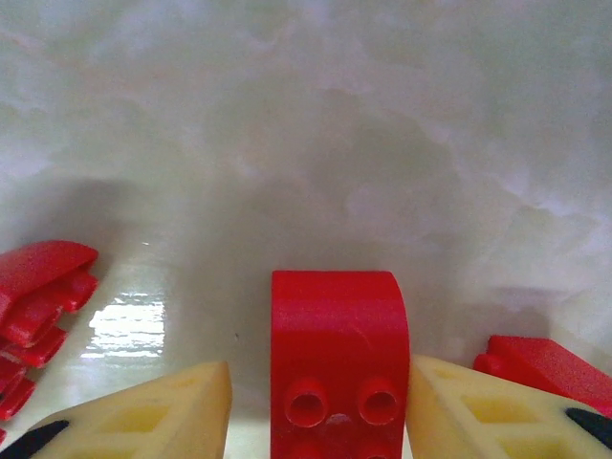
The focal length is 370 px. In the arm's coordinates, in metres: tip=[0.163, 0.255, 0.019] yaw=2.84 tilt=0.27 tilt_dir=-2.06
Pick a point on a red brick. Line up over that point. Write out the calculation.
Red brick: at (339, 355)
Going straight down, the gripper lands at: (315, 375)
Offset right in the image ≈ 0.005 m
Offset up in the image ≈ 0.012 m
Image right, in the arm's axes = (cos(yaw), sin(yaw)) = (cos(2.84), sin(2.84)) = (-0.955, 0.297)
Image up, in the arm's axes = (-sin(yaw), cos(yaw)) = (-0.297, -0.955)
Move = offset right × image right + offset up × image up = 0.005 × (-0.955, 0.297) + 0.012 × (-0.297, -0.955) = (-0.008, -0.010) m
Goal = tip + move = (0.163, 0.255) + (-0.008, -0.010) = (0.155, 0.245) m
Length of the move = √((-0.008)² + (-0.010)²) = 0.013 m
Already lined up (within 0.02 m)? 0.013 < 0.02, so yes
